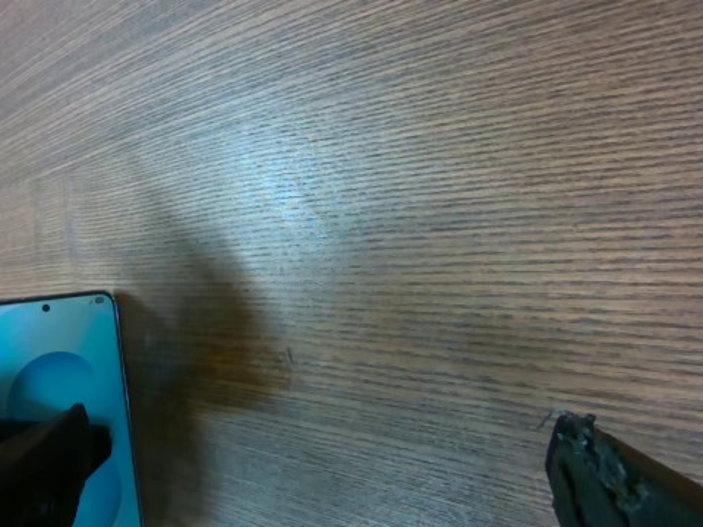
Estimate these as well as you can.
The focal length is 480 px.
Is the phone to the gripper's left or to its right?

Left

how far is the phone in front of gripper along the direction its pointing

Roughly 76 millimeters

